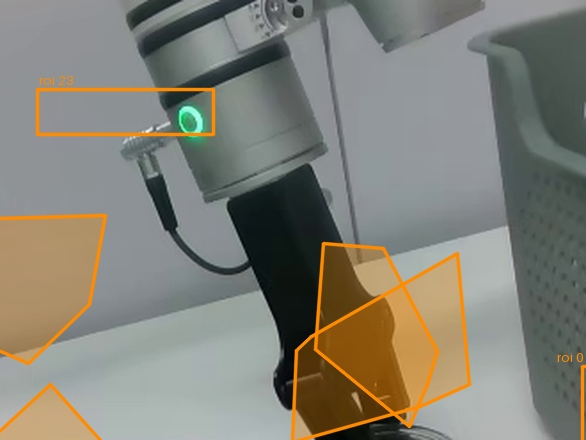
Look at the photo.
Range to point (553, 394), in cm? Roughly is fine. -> Around 52 centimeters
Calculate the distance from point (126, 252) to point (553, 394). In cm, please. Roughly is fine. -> Around 39 centimeters
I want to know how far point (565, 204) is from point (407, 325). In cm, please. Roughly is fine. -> Around 27 centimeters
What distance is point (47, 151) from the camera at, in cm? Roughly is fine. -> Around 78 centimeters
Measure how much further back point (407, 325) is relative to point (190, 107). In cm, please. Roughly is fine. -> Around 29 centimeters
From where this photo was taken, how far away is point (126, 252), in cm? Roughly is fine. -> Around 82 centimeters
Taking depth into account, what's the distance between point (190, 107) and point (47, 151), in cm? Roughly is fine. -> Around 39 centimeters
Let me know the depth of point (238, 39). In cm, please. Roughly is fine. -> Around 41 centimeters
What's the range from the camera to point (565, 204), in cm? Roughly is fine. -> Around 45 centimeters
